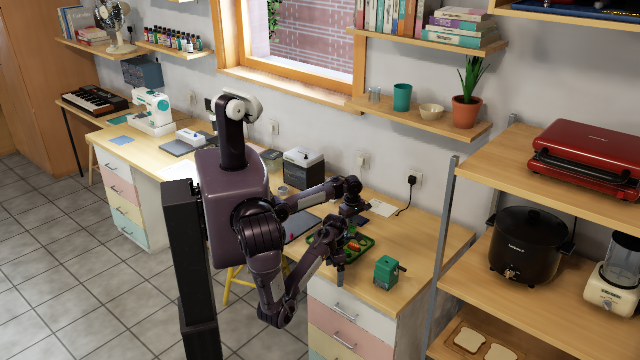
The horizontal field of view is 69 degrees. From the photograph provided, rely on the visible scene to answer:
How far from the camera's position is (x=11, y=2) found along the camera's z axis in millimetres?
3463

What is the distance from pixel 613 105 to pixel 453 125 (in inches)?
21.00

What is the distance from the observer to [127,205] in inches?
122.56

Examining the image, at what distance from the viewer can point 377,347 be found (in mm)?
1881

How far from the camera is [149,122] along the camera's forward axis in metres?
3.08

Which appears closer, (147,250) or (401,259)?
(401,259)

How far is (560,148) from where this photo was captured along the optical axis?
1.34 meters

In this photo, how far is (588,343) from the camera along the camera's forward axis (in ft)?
4.78

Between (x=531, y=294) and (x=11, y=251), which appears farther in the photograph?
(x=11, y=251)

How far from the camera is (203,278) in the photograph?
137.7cm

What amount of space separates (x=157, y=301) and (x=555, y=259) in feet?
7.23

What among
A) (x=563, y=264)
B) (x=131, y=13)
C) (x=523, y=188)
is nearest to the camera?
(x=523, y=188)

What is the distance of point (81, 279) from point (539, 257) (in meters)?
2.69

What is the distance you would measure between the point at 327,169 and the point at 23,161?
3384 millimetres

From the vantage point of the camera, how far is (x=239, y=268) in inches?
111.52

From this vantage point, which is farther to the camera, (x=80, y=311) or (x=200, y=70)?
(x=200, y=70)

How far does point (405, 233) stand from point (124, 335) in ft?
5.47

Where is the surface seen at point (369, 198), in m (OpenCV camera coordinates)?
(0.249, 0.093, 2.357)

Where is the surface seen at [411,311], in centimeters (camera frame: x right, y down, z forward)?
(35.6, 51.1, 182.3)

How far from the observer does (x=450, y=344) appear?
1.90 m

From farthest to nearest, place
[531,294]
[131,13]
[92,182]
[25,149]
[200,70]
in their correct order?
[25,149]
[92,182]
[131,13]
[200,70]
[531,294]

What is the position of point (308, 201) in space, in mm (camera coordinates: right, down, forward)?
(-44, 83, 1800)

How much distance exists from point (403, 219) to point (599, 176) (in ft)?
3.40
